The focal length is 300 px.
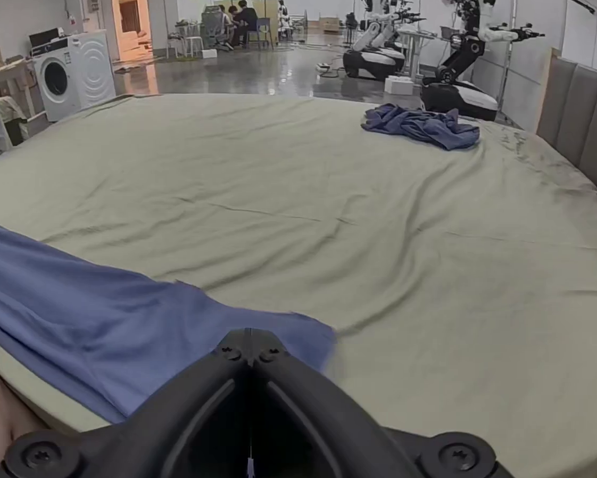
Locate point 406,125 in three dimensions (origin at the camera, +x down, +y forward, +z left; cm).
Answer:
(-31.0, 79.2, -31.6)

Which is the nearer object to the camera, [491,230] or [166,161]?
[491,230]

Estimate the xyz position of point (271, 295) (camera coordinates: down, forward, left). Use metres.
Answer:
(0.066, 0.352, 0.030)

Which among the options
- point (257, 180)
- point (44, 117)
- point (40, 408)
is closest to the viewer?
point (40, 408)

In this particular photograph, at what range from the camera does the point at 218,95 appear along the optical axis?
3.474ft

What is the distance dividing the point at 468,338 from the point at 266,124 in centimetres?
71.6

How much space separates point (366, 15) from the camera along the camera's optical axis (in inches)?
128.59

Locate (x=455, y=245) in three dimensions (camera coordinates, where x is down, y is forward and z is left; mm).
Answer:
(15, 443, -248)

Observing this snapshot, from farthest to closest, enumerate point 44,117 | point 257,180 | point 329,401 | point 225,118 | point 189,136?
point 44,117 > point 225,118 > point 189,136 > point 257,180 > point 329,401

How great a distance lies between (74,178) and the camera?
539 millimetres

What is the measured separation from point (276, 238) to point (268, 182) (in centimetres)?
15.9

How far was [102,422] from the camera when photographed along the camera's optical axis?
209 millimetres

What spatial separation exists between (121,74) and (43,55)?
3.144 meters

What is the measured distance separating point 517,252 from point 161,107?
113.0 centimetres

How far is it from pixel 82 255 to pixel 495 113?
2.971 meters

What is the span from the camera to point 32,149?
26.76 inches

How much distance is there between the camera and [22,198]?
1.527 ft

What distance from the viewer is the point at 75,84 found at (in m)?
2.006

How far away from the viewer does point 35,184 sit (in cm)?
51.4

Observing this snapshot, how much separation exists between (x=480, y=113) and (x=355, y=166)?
2.317m

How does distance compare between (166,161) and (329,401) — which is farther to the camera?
(166,161)

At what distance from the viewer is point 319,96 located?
2919mm

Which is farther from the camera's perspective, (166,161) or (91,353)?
(166,161)
